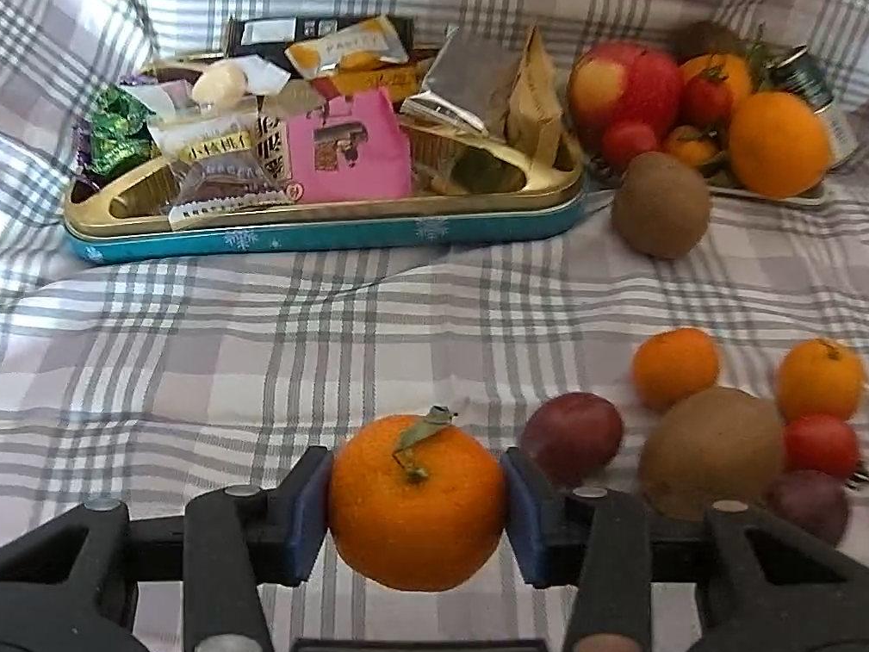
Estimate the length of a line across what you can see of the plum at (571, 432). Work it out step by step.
True size ≈ 3.6 cm
Edges: (542, 403), (607, 468)
Size in the image = sqrt((607 - 542)^2 + (468 - 403)^2) = 92 px
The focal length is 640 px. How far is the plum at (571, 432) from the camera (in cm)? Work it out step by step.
Distance from the camera = focal length * true size / size in the image = 640 * 3.6 / 92 = 25.0 cm
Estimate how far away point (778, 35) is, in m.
0.428
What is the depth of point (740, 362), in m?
0.291
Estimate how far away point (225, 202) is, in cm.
31.4
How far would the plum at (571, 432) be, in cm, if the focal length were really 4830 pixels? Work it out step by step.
Distance from the camera = focal length * true size / size in the image = 4830 * 3.6 / 92 = 189.0 cm
